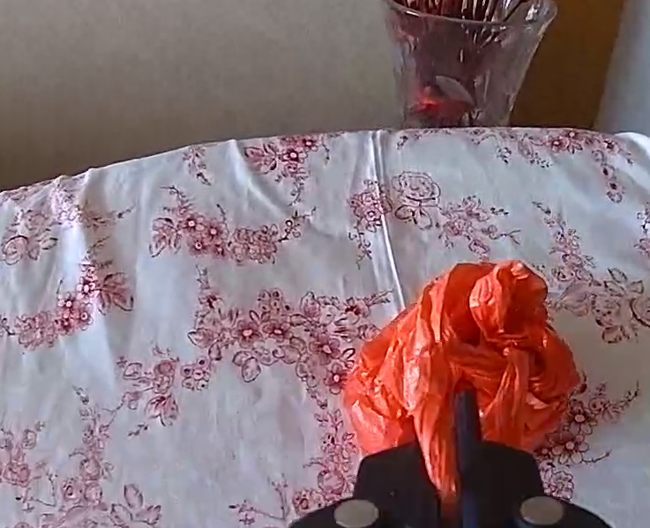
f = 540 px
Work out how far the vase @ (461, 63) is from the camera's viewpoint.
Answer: The vase @ (461, 63) lies at roughly 35.8 centimetres from the camera.
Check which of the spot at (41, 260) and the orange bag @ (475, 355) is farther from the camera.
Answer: Between the spot at (41, 260) and the orange bag @ (475, 355), the more distant from the lens is the spot at (41, 260).
